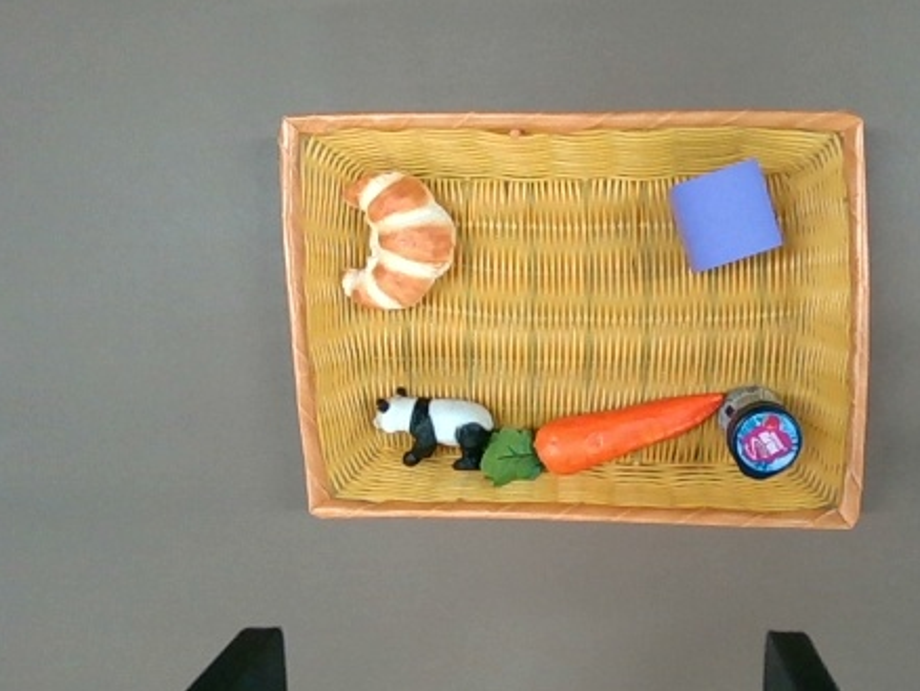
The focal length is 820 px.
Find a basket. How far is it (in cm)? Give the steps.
Position in the image: (572, 309)
Edges: (290, 319), (866, 319)
Apparent size = 866 - 290 = 576 px
Actual size ≈ 39.6 cm
Distance from the camera = focal length * actual size / apparent size = 820 * 39.6 / 576 = 56.4 cm
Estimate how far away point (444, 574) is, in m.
0.656
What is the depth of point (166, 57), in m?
0.614
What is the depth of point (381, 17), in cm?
60.1
